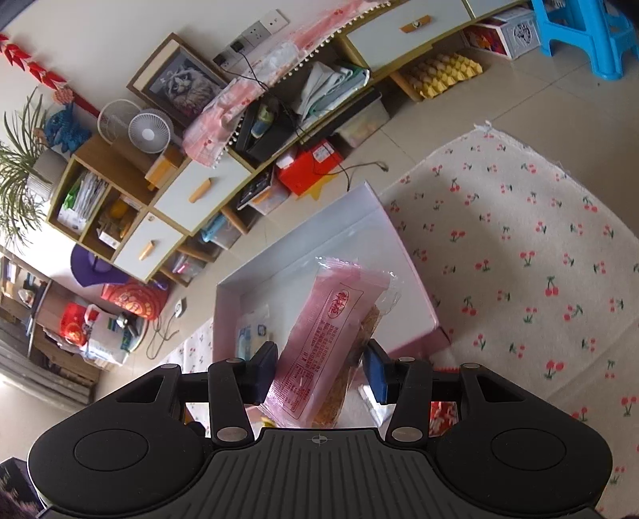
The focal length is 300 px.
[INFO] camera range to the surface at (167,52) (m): 0.765
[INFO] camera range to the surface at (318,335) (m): 0.123
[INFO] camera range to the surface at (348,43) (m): 0.715
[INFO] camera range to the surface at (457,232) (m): 0.268
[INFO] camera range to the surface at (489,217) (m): 0.250
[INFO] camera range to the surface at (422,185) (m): 0.323
